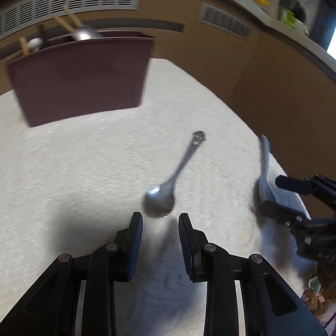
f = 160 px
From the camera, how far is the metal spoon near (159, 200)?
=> 15.5 cm
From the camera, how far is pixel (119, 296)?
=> 9.8 cm
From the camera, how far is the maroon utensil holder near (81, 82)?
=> 15.4 cm
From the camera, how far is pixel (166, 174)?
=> 17.9 cm
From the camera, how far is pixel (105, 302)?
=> 3.7 cm
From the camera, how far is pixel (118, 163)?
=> 17.3 cm
